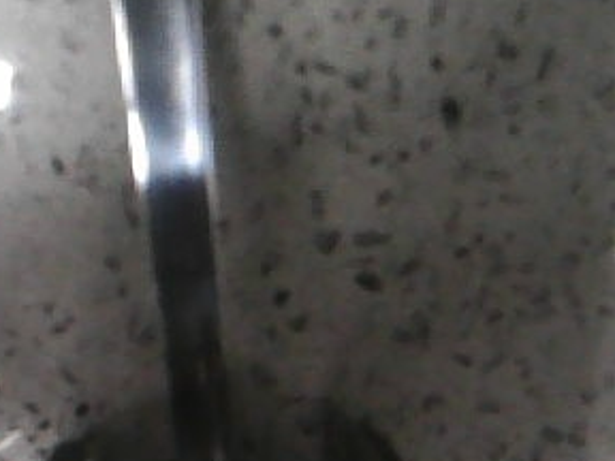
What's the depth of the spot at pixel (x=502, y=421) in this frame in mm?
128mm
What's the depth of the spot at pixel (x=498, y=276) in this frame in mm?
121mm
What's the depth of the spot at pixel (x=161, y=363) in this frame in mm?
118mm
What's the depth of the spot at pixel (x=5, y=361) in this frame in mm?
115mm
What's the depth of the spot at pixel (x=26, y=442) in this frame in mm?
119mm
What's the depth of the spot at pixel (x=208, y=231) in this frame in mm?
112mm
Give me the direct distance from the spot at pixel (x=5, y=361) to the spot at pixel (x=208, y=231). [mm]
28mm
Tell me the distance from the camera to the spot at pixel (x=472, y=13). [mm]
110mm
